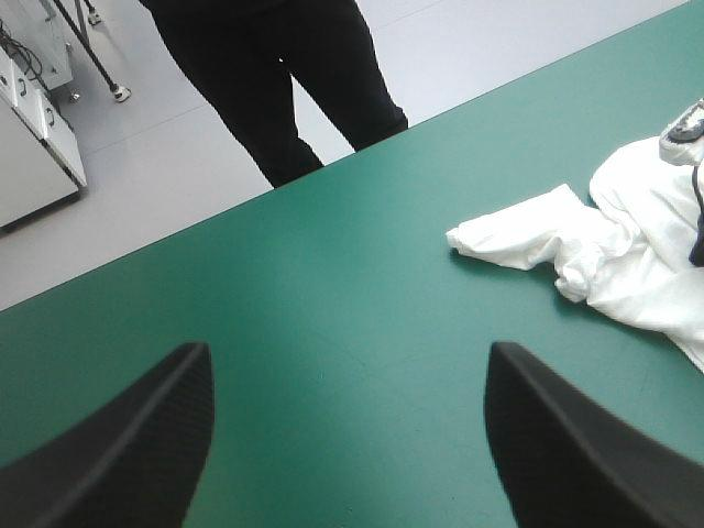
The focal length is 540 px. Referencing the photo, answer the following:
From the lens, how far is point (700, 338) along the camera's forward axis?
48.7 cm

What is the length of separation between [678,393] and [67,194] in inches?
86.93

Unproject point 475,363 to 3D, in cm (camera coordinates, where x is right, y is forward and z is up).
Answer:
(12.4, 52.6, -12.2)

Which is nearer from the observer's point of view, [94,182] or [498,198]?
[498,198]

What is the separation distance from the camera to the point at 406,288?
1.969 feet

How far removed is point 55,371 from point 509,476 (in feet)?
2.16

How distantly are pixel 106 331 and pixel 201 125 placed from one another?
6.089ft

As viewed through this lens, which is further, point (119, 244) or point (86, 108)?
point (86, 108)

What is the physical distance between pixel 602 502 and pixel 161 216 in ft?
6.97

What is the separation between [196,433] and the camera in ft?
0.35

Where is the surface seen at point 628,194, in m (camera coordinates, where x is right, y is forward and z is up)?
(0.304, 0.593, 0.046)

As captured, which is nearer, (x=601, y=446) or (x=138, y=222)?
(x=601, y=446)

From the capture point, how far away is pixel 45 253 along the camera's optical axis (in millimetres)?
2066

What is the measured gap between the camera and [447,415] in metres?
0.50

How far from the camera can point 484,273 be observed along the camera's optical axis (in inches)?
23.19

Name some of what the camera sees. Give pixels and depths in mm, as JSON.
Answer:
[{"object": "T-shirt", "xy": [633, 259], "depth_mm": 552}, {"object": "table", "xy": [331, 276], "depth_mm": 635}]

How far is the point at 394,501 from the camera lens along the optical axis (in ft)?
1.53

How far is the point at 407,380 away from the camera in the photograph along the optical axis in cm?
53.1
